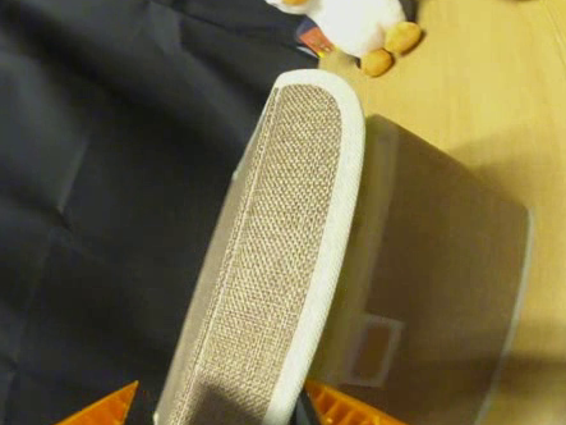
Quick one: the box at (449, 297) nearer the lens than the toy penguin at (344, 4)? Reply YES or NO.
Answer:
YES
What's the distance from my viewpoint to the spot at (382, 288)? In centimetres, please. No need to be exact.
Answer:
Its depth is about 19 centimetres.
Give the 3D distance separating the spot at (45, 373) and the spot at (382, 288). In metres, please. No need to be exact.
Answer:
Roughly 0.79 metres in a straight line.
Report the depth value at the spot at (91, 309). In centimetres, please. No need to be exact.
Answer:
Depth: 75 centimetres.
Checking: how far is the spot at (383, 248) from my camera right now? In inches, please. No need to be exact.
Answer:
It's 8 inches away.
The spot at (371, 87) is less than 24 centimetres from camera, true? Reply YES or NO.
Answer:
NO
